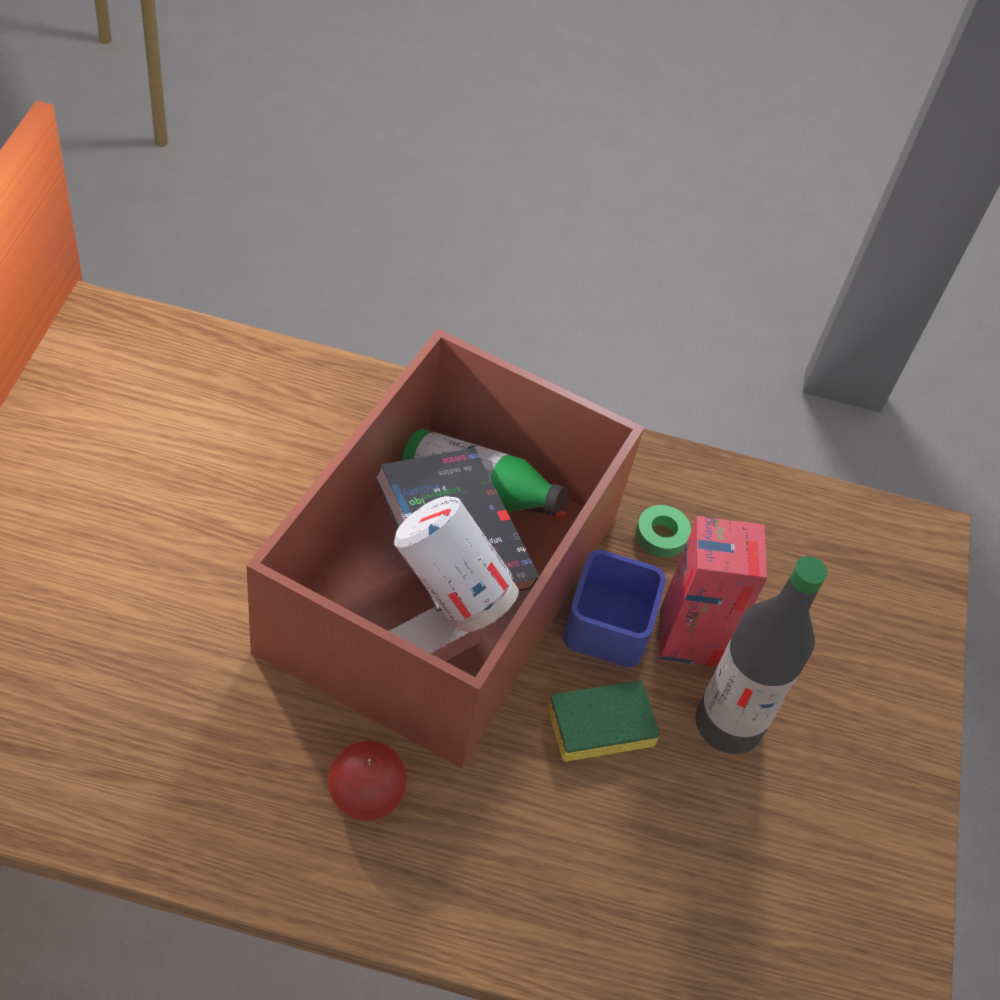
Seen from the camera, the sponge @ (603, 720) lies at a depth of 1.48 metres.
The jar @ (457, 564) lies at roughly 1.36 metres from the camera.
From the look of it, the bottle @ (761, 663) is 1.35 metres from the camera.
